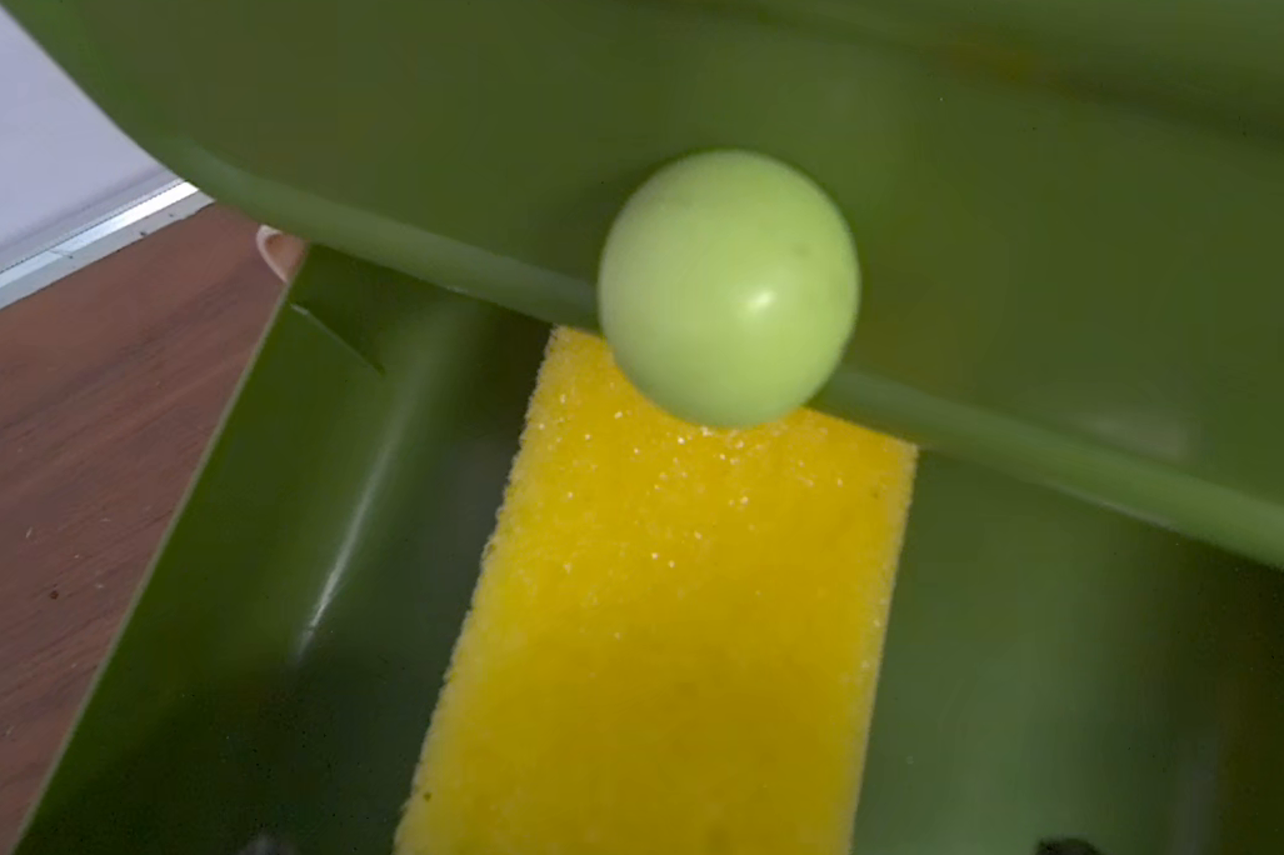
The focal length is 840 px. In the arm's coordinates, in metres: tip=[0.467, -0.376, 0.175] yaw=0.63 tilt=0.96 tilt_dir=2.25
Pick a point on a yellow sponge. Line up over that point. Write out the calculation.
Yellow sponge: pixel (645, 746)
Where the gripper would land: (677, 854)
Error right in the picture ~ -0.004 m
Error up in the picture ~ 0.014 m
Picture right, in the arm's axes = (cos(yaw), sin(yaw)) = (cos(0.63), sin(0.63)) = (0.808, 0.589)
Picture up, in the arm's axes = (-sin(yaw), cos(yaw)) = (-0.589, 0.808)
Move = error right * picture right + error up * picture up = -0.004 * (0.808, 0.589) + 0.014 * (-0.589, 0.808) = (-0.011, 0.009) m
New position = tip + move = (0.467, -0.376) + (-0.011, 0.009) = (0.456, -0.367) m
Distance to move = sqrt((-0.011)**2 + 0.009**2) = 0.014 m
Lined up before the move (within 0.02 m)? 0.014 < 0.02, so yes
